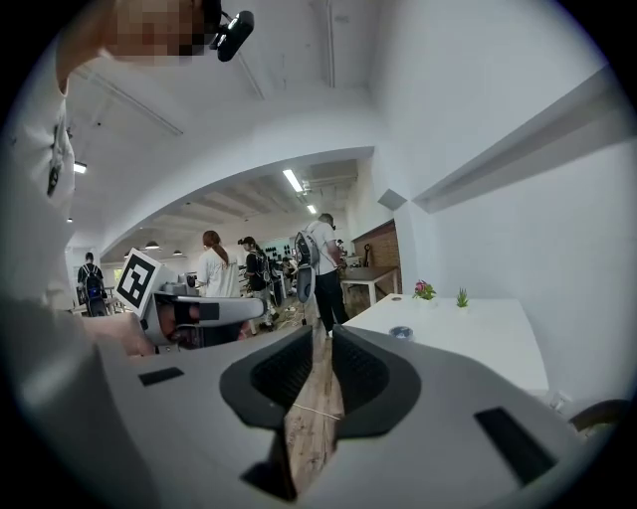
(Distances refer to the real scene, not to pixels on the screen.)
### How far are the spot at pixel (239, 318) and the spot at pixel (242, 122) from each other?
About 8 ft apart.

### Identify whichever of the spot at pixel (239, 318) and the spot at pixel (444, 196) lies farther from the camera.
The spot at pixel (444, 196) is the more distant one.

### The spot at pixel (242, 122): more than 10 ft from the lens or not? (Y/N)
N

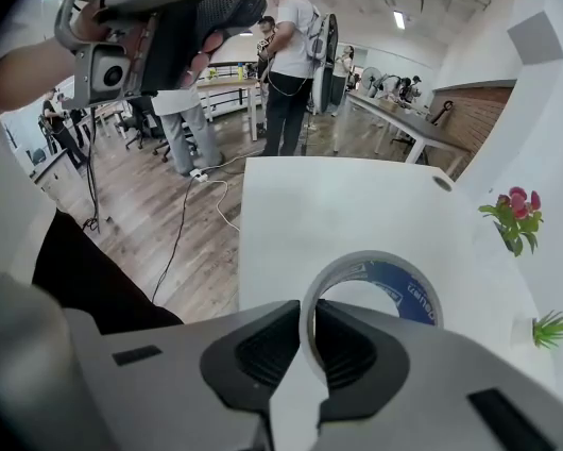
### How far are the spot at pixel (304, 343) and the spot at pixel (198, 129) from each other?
About 6 ft apart.

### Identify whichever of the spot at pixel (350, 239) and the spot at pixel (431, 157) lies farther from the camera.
The spot at pixel (431, 157) is the more distant one.

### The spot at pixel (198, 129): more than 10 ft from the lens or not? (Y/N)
N

